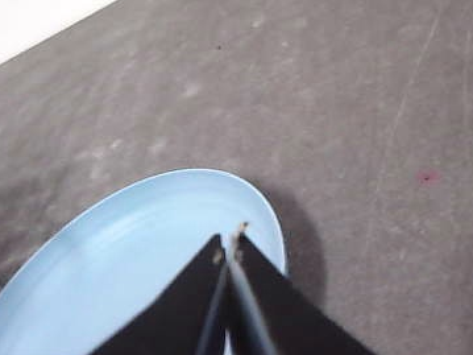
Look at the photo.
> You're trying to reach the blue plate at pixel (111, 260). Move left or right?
To center on the blue plate at pixel (111, 260), the arm must translate left.
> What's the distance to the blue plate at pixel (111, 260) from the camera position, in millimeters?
The estimated depth of the blue plate at pixel (111, 260) from the camera is 360 mm.
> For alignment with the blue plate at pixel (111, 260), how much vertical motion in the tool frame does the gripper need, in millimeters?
The up/down offset of the blue plate at pixel (111, 260) from the tool axis, in the gripper frame, is 129 mm down.
